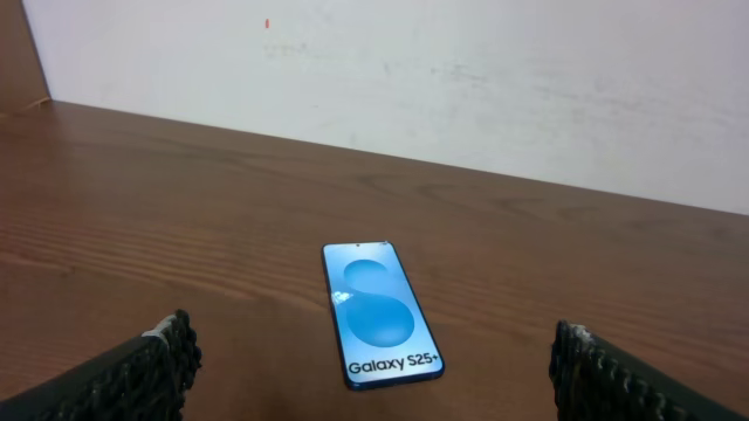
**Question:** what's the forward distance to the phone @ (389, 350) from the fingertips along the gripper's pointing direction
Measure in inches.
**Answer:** ~5.5 inches

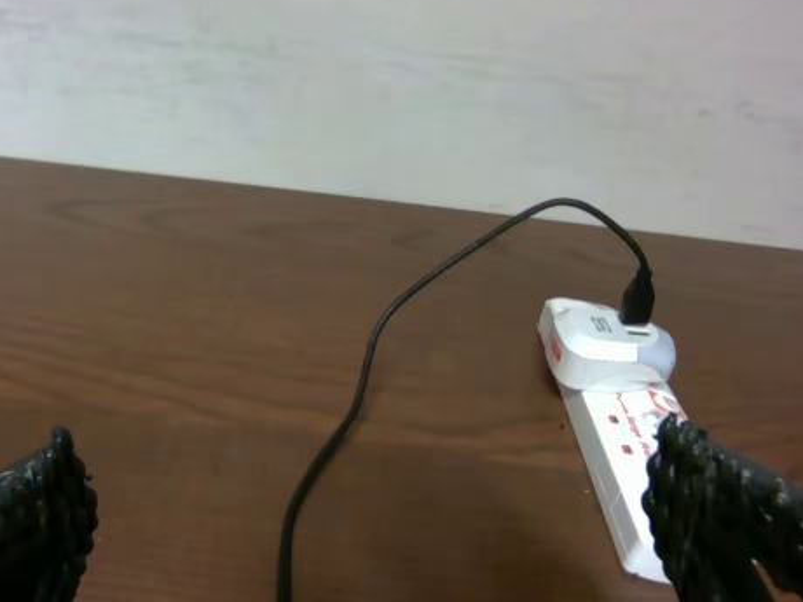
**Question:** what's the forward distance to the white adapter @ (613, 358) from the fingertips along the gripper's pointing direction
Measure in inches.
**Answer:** ~8.2 inches

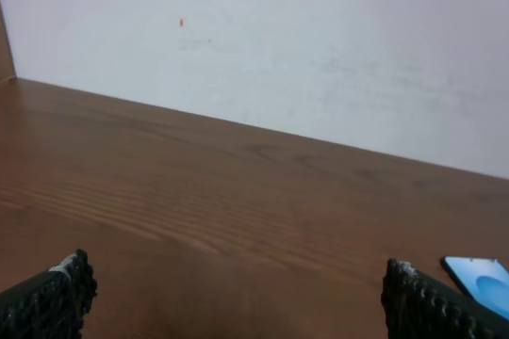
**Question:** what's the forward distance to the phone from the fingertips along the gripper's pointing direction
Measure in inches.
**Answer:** ~7.0 inches

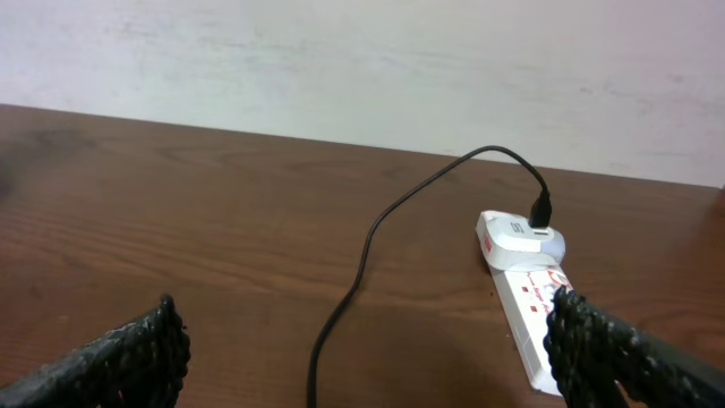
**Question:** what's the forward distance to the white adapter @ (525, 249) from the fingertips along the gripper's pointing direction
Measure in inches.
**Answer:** ~8.2 inches

